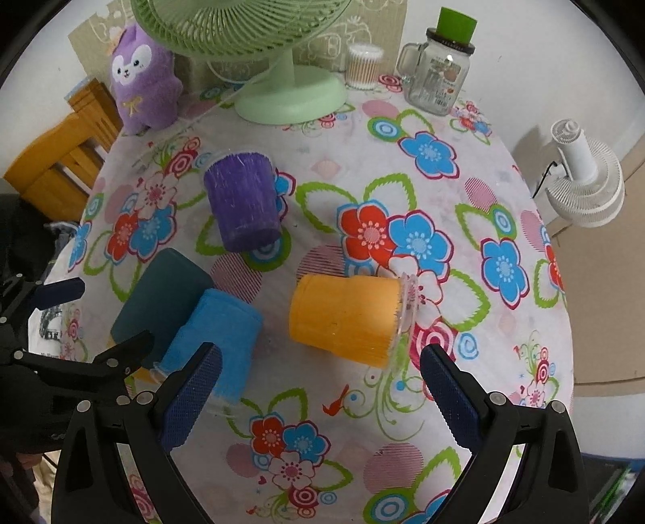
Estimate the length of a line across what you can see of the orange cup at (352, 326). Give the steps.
Real span: about 6.0 cm
Edge pixels: (352, 361), (354, 275)
Span in pixels = sqrt((354 - 352)^2 + (361 - 275)^2) = 86 px
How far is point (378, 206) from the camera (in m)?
0.254
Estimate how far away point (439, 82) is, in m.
0.249
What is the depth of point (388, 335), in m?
0.146
